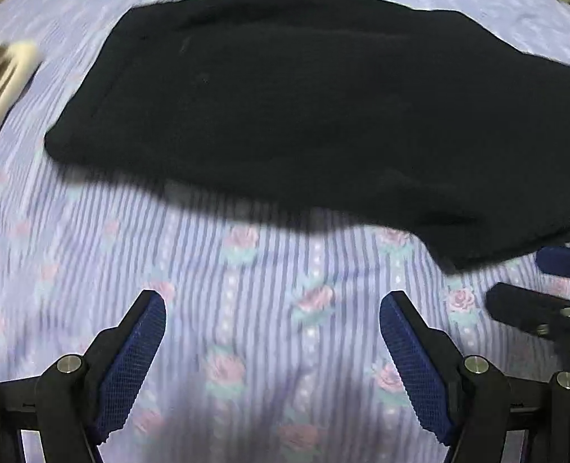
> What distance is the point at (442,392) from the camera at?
70 mm
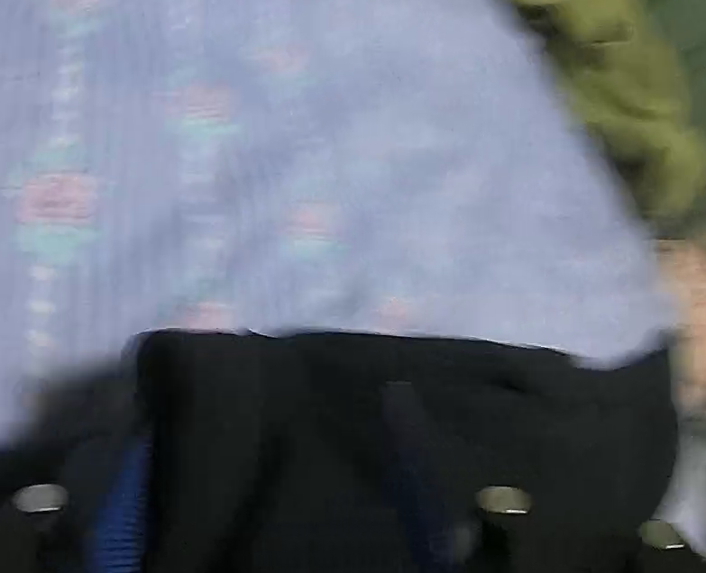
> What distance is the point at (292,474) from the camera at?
167 mm
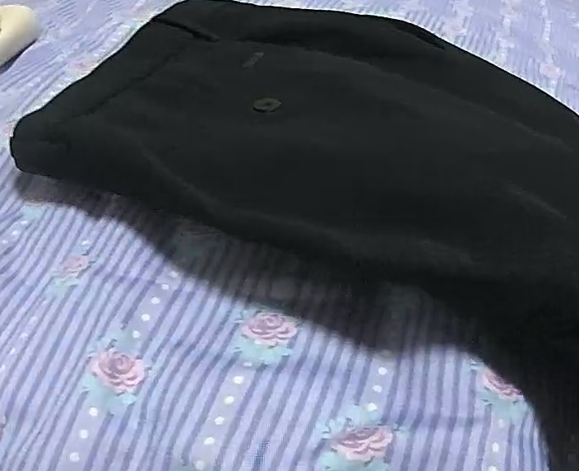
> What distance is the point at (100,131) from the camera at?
239 mm
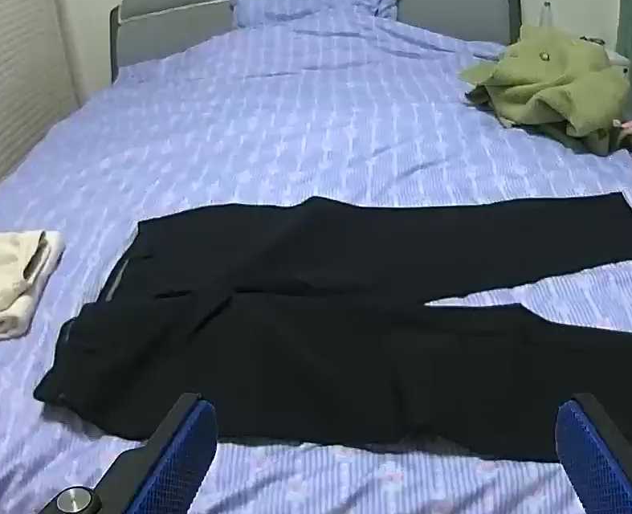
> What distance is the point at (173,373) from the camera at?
603 mm
